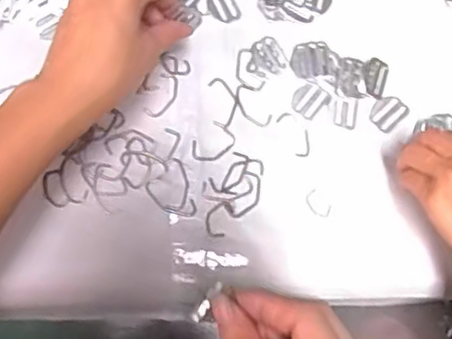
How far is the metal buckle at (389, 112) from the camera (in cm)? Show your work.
Edges: (375, 125), (400, 100)
Actual span ~ 2.9 cm
Apparent span = sqrt((400 - 375)**2 + (125 - 100)**2) = 35 px
Focal length ~ 620 px
Depth = focal length * actual span / apparent span = 620 * 2.9 / 35 = 51.4 cm
